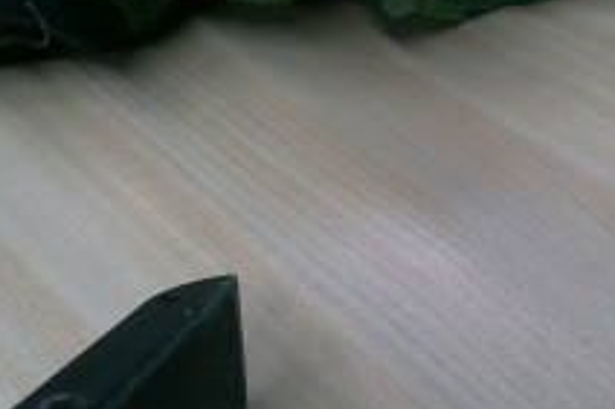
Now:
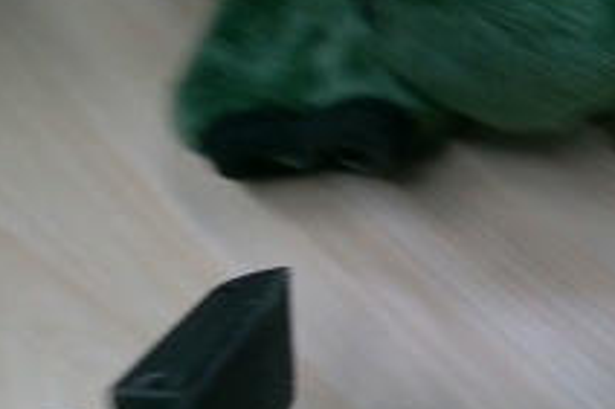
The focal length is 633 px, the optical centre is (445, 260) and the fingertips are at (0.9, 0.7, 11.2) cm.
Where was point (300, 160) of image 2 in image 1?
out of view
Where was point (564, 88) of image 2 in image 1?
out of view
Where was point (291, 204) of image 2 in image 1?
[8, 100]
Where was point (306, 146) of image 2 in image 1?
out of view
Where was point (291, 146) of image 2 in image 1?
out of view
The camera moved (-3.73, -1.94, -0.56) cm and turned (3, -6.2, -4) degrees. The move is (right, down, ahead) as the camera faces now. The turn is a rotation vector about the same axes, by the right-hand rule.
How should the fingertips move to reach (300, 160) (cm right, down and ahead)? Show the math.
Same point in image 1: out of view, so can't triangulate
Depth by eye ≈ 14.2 cm
Right of the camera = (x − centre x) × depth / focal length = (300 − 445) × 14.2 / 633 = -3.3 cm
Down from the camera = (y − centre y) × depth / focal length = (160 − 260) × 14.2 / 633 = -2.2 cm
From the fingertips = (right, down, depth) − fingertips = (-3.3, -2.2, 14.2) − (0.9, 0.7, 11.2) = (-4.2, -2.9, 3.0) cm
Between the fingers? no
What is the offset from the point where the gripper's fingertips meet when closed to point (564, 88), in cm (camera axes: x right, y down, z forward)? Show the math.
Same point in image 1: out of view, so can't triangulate
Depth by eye ≈ 12.5 cm
Right of the camera = (x − centre x) × depth / focal length = (564 − 445) × 12.5 / 633 = 2.3 cm
Down from the camera = (y − centre y) × depth / focal length = (88 − 260) × 12.5 / 633 = -3.4 cm
From the fingertips = (right, down, depth) − fingertips = (2.3, -3.4, 12.5) − (0.9, 0.7, 11.2) = (1.4, -4.1, 1.3) cm
Between the fingers? no
